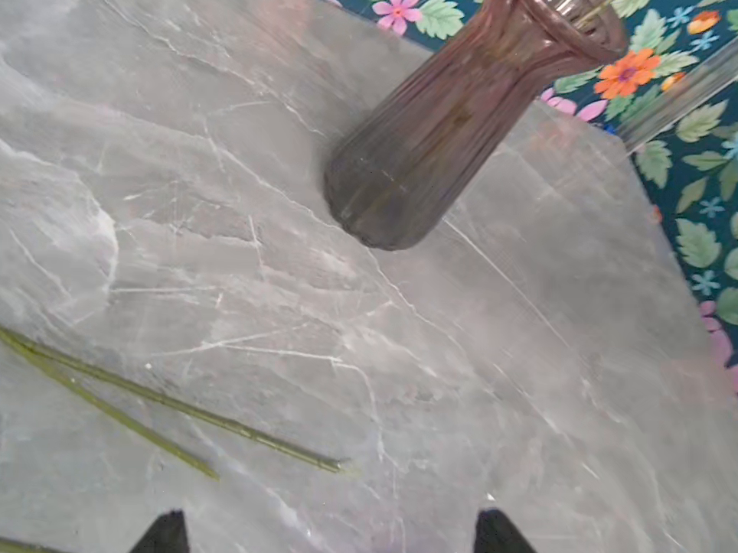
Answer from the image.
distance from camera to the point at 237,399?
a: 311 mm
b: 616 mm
a
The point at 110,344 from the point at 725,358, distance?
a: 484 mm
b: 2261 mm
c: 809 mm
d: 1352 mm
c
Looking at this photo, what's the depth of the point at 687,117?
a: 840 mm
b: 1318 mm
a
